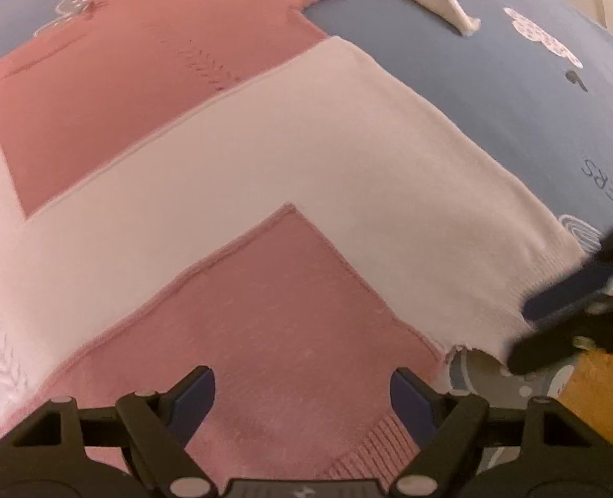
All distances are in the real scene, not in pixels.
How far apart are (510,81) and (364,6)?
16.8 centimetres

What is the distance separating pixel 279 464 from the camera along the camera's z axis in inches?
5.94

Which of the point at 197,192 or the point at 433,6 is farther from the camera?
the point at 433,6

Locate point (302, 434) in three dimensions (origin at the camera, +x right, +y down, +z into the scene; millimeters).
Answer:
(-2, 83, 158)

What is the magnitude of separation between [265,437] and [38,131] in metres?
0.26

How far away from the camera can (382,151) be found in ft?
0.79

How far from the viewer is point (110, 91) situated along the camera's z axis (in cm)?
24.8

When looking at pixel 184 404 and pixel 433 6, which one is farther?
pixel 433 6

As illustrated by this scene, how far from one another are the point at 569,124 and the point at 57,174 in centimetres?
43.9

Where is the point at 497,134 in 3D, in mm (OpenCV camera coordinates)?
(153, -95, 272)

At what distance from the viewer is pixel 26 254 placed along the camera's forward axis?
181mm

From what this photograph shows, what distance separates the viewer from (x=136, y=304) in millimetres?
177

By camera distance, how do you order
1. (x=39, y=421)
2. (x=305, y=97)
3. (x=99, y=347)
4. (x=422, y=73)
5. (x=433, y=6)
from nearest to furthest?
(x=39, y=421), (x=99, y=347), (x=305, y=97), (x=422, y=73), (x=433, y=6)

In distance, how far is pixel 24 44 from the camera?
305 mm

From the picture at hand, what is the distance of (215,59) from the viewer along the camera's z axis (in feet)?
0.89

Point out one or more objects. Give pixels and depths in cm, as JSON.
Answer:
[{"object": "pink-and-cream sweater", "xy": [287, 183], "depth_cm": 22.0}, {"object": "blue bedsheet", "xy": [489, 90], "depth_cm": 30.0}]

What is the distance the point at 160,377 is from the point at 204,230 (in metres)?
0.08

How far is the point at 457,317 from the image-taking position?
193 mm
